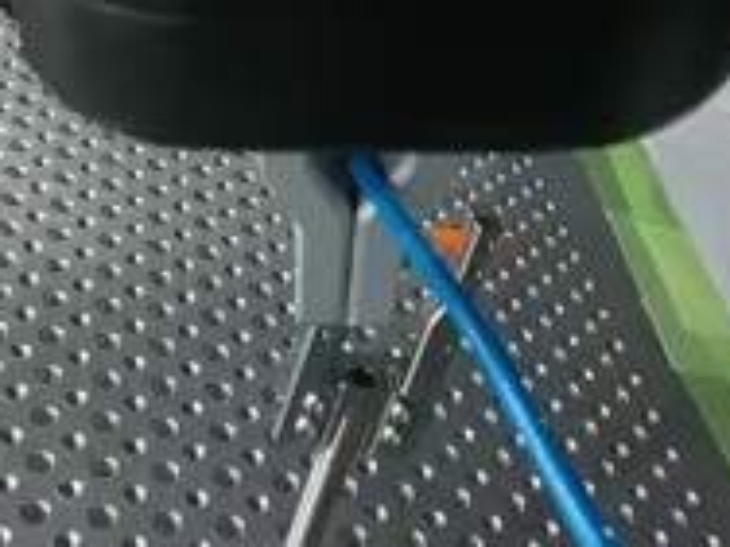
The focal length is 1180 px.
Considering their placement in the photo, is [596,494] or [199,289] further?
[199,289]

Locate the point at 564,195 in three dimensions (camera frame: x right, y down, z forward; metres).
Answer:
(0.097, -0.038, 0.589)

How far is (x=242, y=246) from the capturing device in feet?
1.59

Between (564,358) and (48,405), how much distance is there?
209mm

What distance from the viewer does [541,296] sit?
51.4 cm

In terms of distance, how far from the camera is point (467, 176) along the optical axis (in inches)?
22.83

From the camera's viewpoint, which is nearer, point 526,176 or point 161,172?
point 161,172

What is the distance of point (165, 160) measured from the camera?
51.8cm

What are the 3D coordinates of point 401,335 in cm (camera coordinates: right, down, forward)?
(1.4, 2.4, 46.8)

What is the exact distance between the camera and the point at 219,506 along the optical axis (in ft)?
1.23

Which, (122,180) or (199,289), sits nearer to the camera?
(199,289)

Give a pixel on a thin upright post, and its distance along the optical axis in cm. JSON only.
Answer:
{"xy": [304, 529], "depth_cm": 27.5}

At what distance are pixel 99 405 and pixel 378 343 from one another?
11.6cm

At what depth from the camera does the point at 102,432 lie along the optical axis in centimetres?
38.3

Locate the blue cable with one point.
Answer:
[522, 420]

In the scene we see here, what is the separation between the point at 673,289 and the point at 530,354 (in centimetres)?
10.3

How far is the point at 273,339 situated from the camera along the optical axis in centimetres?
44.4

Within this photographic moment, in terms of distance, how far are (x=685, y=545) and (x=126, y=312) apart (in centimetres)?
21.3

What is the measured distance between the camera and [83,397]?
39.4cm
